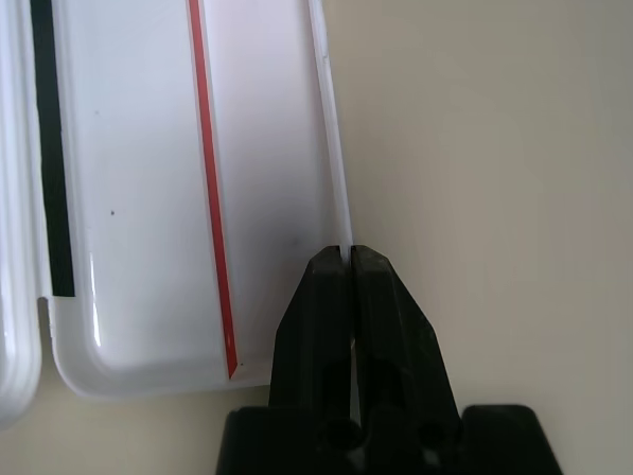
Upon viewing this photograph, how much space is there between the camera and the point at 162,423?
11.9 centimetres

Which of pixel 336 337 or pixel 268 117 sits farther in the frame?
pixel 268 117

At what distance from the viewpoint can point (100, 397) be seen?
0.113 metres

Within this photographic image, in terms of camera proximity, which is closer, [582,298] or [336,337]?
[336,337]

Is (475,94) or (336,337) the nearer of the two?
(336,337)

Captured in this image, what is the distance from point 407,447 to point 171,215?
0.309 ft

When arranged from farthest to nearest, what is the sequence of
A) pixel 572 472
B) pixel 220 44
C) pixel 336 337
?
pixel 220 44, pixel 572 472, pixel 336 337

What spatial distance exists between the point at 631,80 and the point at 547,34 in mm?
28

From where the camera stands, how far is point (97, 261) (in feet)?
0.402

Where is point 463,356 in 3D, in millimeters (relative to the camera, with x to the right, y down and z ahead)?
(41, 33, 116)

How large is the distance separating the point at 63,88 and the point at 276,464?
0.126 metres

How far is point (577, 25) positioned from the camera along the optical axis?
0.129 metres

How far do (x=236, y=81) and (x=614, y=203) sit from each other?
0.386 feet

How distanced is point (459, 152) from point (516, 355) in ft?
0.198

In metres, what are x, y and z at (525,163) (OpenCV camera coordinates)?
(0.061, -0.021, 0.122)

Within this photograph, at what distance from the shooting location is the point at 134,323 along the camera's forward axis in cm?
12.0

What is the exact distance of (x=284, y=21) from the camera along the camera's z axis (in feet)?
0.442

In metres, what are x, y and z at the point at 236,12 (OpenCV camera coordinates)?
(-0.025, -0.071, 0.134)

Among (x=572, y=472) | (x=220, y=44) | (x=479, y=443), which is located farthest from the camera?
(x=220, y=44)

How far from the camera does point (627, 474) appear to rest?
0.109 metres

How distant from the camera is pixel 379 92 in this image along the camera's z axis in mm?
130

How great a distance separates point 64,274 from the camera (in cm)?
11.9
